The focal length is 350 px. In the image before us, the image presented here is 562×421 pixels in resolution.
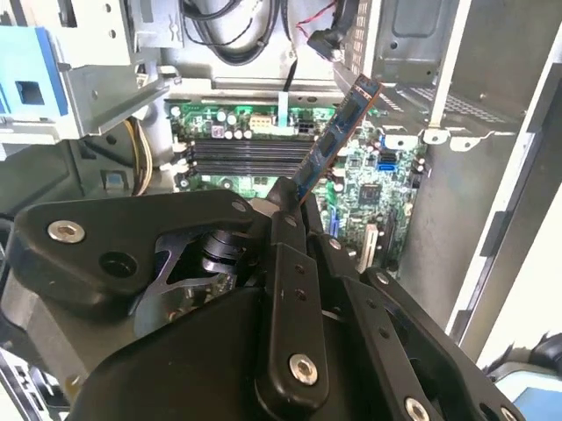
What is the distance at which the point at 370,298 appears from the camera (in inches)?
3.63

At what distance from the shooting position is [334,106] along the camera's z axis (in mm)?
321

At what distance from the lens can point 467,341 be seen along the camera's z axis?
240 mm

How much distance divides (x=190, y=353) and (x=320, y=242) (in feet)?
0.223

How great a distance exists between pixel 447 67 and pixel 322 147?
0.084m

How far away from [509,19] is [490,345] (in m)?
0.217

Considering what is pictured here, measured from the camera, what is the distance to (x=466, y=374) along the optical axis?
0.085 m

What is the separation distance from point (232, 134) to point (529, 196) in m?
0.232

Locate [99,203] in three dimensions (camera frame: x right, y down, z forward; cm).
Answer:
(-4.2, -0.2, 8.1)

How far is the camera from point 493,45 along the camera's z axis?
0.783 ft

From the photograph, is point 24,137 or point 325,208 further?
point 325,208

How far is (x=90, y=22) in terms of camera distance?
0.510 ft

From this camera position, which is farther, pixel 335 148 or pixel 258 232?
pixel 335 148

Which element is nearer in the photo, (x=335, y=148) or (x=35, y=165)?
(x=335, y=148)

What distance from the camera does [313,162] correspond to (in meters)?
0.147

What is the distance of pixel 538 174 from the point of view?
0.178m

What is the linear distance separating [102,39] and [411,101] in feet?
0.644

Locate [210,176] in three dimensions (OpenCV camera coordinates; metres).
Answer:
(-0.071, -0.034, 0.351)

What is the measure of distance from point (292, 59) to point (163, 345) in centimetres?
29.2

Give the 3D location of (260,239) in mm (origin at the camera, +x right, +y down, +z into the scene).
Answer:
(-7, 9, 114)

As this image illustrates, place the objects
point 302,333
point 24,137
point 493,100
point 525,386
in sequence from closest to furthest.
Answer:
point 302,333
point 24,137
point 493,100
point 525,386

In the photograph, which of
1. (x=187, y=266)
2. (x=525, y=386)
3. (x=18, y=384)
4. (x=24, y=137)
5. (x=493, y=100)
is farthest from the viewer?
(x=525, y=386)

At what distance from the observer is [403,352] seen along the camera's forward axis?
0.077 m
